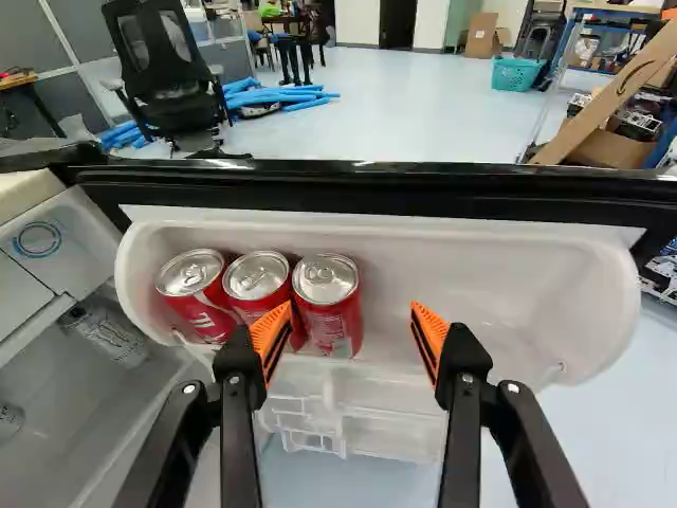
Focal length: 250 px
If this image were split down the middle into two tiles, which tile would lack the turquoise basket at <513, 74>, right or left?
left
Would a sleeve tailored to the red metal can at <325, 279> be too loose on the turquoise basket at <513, 74>?
no
